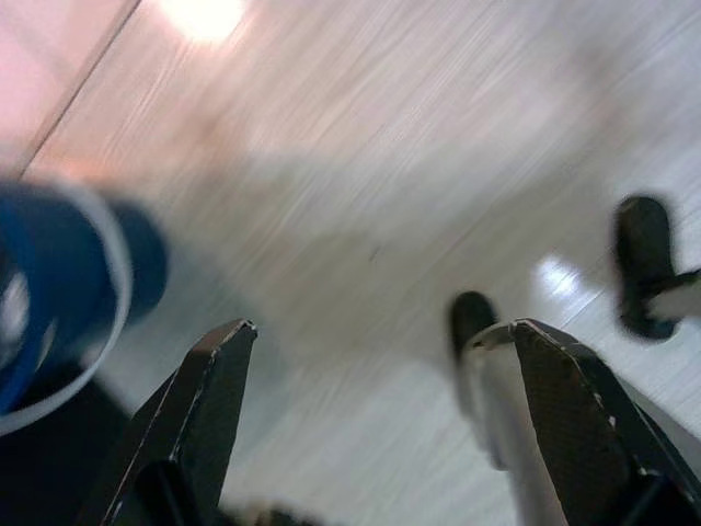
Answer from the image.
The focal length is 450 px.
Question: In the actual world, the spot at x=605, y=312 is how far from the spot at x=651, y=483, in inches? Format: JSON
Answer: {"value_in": 23.2}

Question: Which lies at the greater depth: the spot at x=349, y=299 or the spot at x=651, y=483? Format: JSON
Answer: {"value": "spot at x=349, y=299"}

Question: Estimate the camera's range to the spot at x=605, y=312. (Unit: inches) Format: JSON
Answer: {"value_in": 22.8}

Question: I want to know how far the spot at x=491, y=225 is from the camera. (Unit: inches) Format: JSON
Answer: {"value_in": 23.0}

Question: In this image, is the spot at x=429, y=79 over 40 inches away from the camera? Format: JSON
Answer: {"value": false}

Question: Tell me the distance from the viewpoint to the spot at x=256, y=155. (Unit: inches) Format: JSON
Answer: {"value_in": 24.7}

